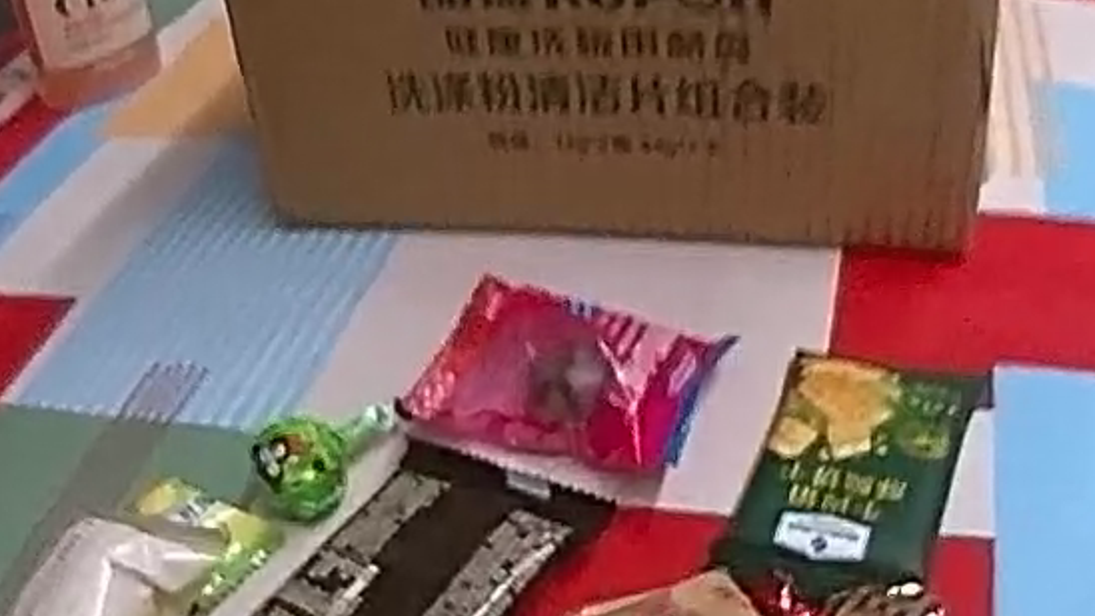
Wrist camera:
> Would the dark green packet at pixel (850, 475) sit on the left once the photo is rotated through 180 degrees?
yes
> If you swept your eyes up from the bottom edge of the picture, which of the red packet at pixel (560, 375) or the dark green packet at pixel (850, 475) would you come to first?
the dark green packet
